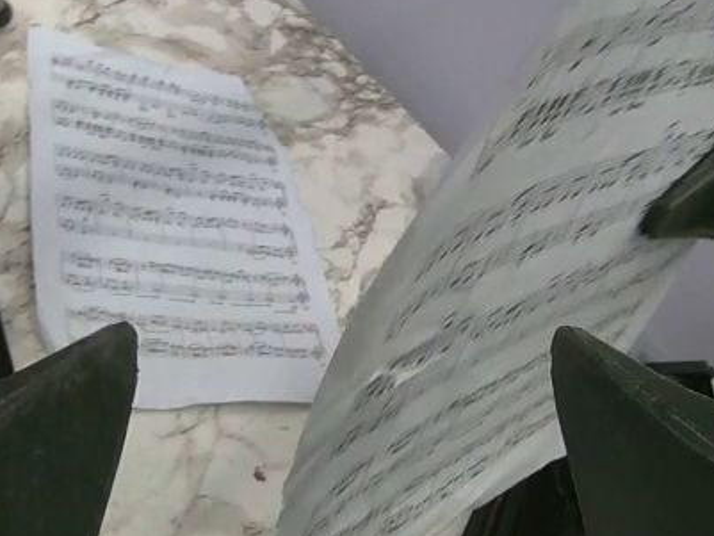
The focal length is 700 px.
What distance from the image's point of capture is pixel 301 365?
48.7 cm

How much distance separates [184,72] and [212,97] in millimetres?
31

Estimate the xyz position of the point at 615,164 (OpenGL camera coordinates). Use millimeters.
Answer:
(65, 26, -174)

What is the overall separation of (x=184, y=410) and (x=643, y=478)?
0.35 meters

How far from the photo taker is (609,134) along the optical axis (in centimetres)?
16.3

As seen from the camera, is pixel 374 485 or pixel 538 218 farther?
pixel 374 485

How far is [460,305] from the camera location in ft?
0.55

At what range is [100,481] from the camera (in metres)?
0.13

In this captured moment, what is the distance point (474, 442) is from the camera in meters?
0.25

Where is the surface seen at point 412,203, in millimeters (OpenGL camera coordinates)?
(54, 63, -679)

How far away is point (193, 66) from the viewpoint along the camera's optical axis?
59.4cm

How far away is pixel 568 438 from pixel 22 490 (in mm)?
97

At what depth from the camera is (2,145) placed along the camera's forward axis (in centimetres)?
44.2

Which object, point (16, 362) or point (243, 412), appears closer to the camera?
point (16, 362)

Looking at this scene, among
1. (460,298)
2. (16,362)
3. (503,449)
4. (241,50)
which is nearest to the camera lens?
(460,298)

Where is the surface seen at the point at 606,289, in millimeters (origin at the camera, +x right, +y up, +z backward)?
(85, -7, -236)

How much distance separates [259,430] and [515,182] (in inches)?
13.02

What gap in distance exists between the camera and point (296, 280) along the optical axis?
52.8 cm

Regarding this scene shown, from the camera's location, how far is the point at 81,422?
12.2 centimetres

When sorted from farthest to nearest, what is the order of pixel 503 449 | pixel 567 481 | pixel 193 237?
pixel 567 481 → pixel 193 237 → pixel 503 449

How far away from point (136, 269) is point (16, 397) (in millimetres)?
361

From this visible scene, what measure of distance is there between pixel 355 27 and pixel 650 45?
67.4cm

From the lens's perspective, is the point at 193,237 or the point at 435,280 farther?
the point at 193,237
